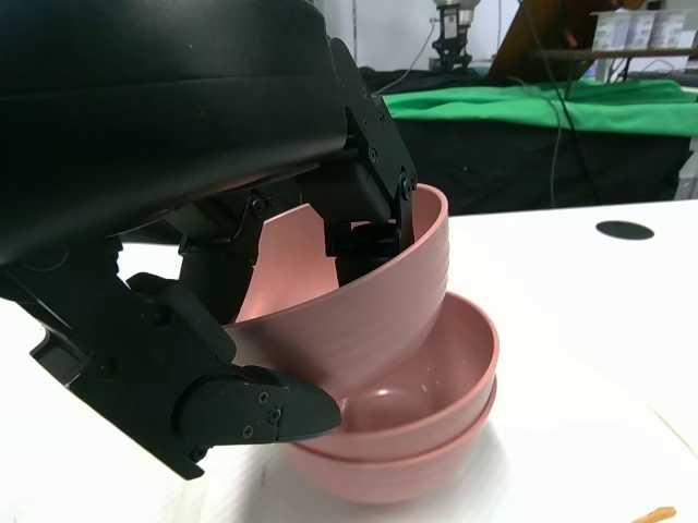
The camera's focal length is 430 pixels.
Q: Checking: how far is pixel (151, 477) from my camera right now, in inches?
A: approx. 8.8 inches
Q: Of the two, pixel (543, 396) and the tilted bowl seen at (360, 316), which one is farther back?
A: pixel (543, 396)
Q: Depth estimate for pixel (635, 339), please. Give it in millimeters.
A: approx. 311 millimeters
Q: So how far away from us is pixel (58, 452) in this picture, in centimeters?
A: approx. 24.0 centimeters
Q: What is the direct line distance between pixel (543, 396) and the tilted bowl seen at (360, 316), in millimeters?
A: approx. 188 millimeters
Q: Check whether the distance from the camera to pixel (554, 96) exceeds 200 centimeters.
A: nope
